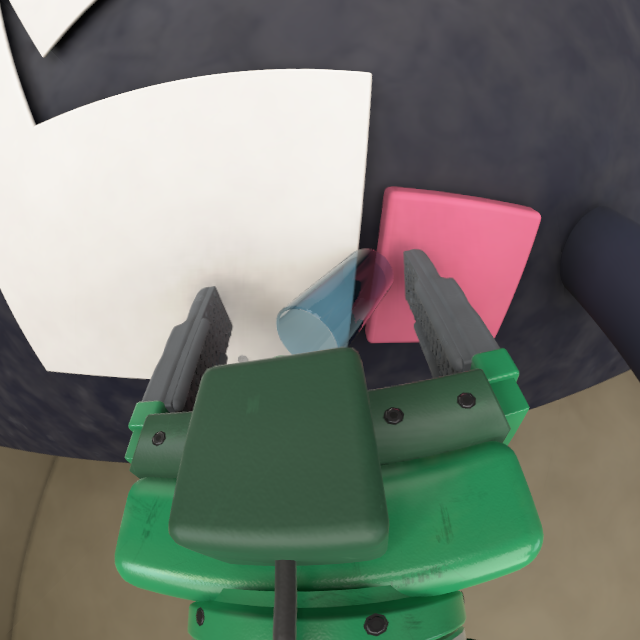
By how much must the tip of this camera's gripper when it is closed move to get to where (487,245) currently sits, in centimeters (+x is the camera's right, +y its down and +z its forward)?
(10.0, -2.7, 0.0)

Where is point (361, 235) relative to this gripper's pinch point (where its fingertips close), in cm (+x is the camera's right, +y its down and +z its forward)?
(2.7, -3.2, 1.1)

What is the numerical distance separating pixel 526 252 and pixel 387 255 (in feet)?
0.301

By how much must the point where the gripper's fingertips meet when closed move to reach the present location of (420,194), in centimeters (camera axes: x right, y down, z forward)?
(5.4, -4.7, -1.7)

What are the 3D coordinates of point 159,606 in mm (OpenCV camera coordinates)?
(-711, 1269, 829)

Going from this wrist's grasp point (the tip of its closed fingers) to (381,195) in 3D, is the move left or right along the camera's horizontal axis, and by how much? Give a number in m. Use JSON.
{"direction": "right", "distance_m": 0.037}

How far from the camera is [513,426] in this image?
7.4cm

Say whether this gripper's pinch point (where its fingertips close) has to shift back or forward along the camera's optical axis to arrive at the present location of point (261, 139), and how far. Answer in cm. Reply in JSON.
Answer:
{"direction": "back", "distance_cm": 3.3}

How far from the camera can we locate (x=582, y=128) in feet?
0.390

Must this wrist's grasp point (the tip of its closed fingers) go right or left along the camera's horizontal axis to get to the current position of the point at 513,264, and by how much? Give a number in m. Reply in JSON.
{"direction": "right", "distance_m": 0.124}

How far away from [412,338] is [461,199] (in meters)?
0.094

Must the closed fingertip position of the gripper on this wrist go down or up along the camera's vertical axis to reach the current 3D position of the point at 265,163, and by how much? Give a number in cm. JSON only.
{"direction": "up", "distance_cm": 5.8}

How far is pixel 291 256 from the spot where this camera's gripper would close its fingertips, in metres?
0.023

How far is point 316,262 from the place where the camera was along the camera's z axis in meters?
0.168

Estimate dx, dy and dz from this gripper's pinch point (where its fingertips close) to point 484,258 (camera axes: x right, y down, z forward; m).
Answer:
(0.100, -0.021, 0.005)

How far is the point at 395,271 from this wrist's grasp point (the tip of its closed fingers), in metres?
0.048

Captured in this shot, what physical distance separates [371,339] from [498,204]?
0.373 ft

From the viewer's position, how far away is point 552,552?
755 mm

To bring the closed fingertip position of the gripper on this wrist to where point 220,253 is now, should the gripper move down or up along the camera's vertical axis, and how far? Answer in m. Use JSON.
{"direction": "up", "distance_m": 0.021}

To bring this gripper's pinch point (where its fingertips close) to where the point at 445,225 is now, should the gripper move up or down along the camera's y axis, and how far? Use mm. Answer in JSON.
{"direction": "up", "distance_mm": 34}
